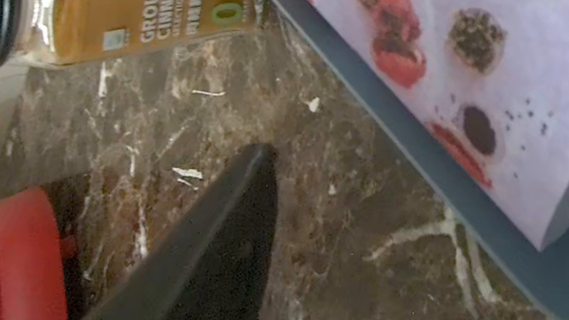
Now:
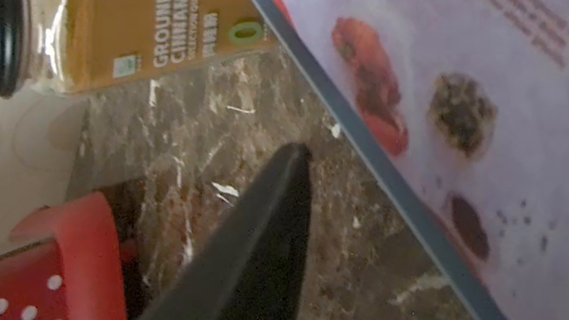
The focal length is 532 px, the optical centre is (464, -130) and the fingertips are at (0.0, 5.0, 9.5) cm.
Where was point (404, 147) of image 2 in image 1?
[420, 75]
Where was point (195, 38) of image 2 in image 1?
[180, 15]
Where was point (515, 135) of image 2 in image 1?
[521, 51]
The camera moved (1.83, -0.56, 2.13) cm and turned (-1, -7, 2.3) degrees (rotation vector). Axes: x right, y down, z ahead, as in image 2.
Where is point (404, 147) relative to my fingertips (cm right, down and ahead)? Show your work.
Match in image 1: (420, 75)
Lens distortion: small
Corrected for the turn = (420, 75) rotated by (1, 7, -2.3) degrees = (493, 64)
Disparity in x = 493 − 404 = 89 px
Pixels from centre = 493 − 464 = 29 px
Depth = (focal length × move right − pixels from centre × move ahead) / disparity = (532 × 1.83 − 29 × 2.13) / 89 = (973.56 − 61.77) / 89 = 911.79 / 89 = 10.2 cm
Right of the camera ≈ -1.2 cm
Down from the camera ≈ 5.0 cm
Offset = (right, down, depth) − fingertips = (-1.2, 5.0, 10.2) − (0.0, 5.0, 9.5) = (-1.2, 0.0, 0.7) cm
Would closing now pinch that exact spot? maybe
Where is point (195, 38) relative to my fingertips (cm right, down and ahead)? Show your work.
Match in image 1: (180, 15)
Lens distortion: small
Corrected for the turn = (180, 15) rotated by (1, 7, -2.3) degrees = (265, 7)
Disparity in x = 265 − 195 = 70 px
Pixels from centre = 265 − 464 = -199 px
Depth = (focal length × move right − pixels from centre × move ahead) / disparity = (532 × 1.83 − (-199) × 2.13) / 70 = (973.56 − (-423.87)) / 70 = 1397.43 / 70 = 20.0 cm
Right of the camera ≈ -10.1 cm
Down from the camera ≈ 5.9 cm
Offset = (right, down, depth) − fingertips = (-10.1, 5.9, 20.0) − (0.0, 5.0, 9.5) = (-10.1, 0.9, 10.5) cm
Would closing now pinch that exact spot? no
